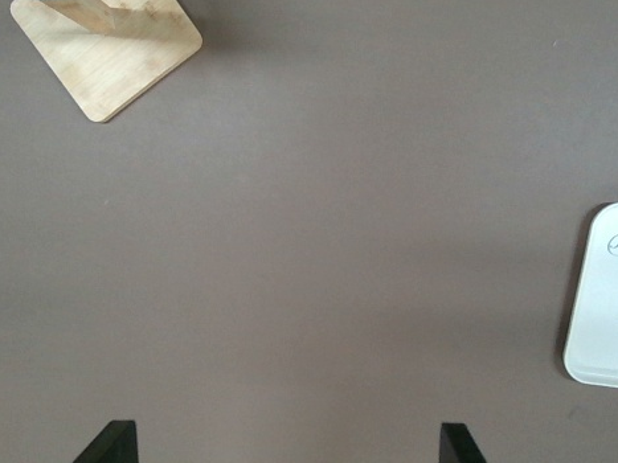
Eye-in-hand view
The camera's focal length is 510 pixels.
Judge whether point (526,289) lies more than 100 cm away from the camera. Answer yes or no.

No.

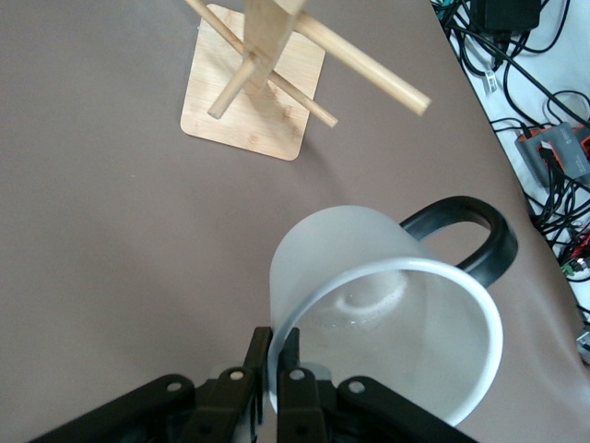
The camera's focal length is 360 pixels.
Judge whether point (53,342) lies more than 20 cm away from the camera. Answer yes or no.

Yes.

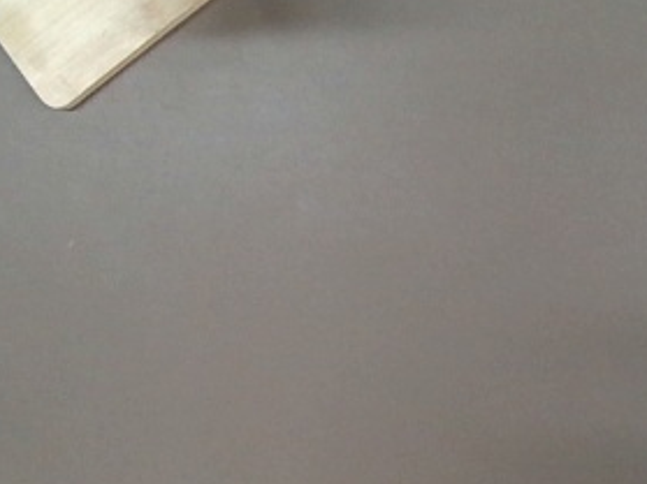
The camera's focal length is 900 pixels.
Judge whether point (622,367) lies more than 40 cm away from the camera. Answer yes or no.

Yes.

